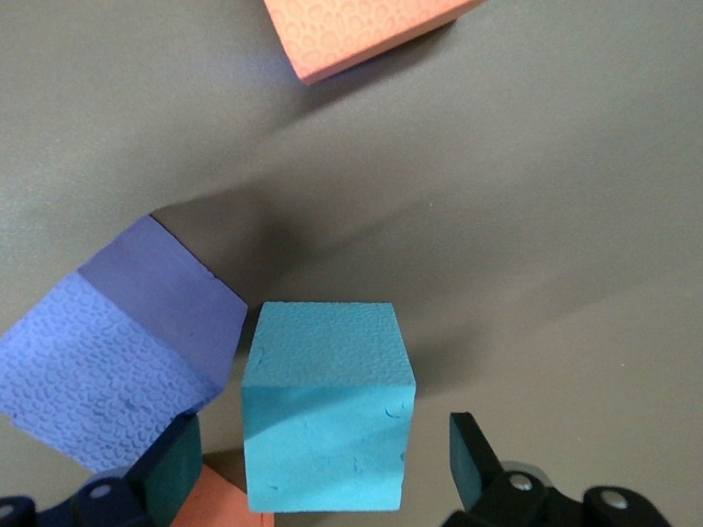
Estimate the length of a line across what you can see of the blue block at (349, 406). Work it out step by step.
True span ≈ 5.7 cm
Edges: (243, 406), (413, 406)
Apparent span = 413 - 243 = 170 px
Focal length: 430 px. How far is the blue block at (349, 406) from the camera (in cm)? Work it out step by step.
Depth = focal length × true span / apparent span = 430 × 5.7 / 170 = 14.4 cm
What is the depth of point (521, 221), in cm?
18.1
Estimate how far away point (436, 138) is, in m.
0.166
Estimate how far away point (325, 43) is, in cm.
9.9
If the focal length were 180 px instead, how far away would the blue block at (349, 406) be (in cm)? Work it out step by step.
Depth = focal length × true span / apparent span = 180 × 5.7 / 170 = 6.0 cm
